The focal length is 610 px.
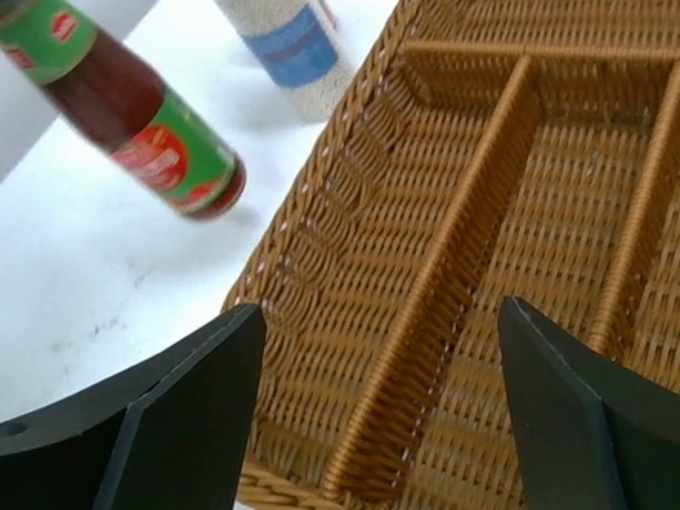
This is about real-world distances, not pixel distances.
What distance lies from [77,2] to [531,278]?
2.123 ft

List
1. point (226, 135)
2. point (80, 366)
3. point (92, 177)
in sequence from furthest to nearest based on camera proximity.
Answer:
point (92, 177), point (226, 135), point (80, 366)

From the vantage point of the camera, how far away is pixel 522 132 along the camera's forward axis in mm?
339

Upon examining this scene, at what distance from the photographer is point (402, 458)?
0.966 feet

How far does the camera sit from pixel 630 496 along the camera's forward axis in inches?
2.44

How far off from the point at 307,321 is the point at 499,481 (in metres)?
0.146

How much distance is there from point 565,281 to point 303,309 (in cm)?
15.2

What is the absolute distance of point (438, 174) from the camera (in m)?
0.381

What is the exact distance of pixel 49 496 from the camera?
64mm

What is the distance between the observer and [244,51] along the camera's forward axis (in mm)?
577

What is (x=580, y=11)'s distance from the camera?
395 mm

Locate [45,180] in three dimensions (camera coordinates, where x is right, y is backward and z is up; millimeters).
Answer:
(-287, -617, 74)

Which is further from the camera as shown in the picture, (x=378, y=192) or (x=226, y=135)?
(x=226, y=135)

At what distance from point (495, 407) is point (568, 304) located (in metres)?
0.065

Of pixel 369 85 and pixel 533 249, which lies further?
pixel 369 85

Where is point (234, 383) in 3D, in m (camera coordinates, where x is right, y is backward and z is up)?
(-0.021, -0.125, -0.026)

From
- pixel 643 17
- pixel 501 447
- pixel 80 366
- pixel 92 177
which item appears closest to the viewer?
pixel 501 447

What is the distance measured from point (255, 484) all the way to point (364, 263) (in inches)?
5.75

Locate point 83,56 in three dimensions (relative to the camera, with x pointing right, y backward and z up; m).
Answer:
(-0.124, -0.301, 0.097)

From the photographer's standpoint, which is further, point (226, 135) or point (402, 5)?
point (226, 135)

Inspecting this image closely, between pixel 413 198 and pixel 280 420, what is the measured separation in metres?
0.154

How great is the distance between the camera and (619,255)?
24.4 cm

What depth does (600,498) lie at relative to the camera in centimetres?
7.2
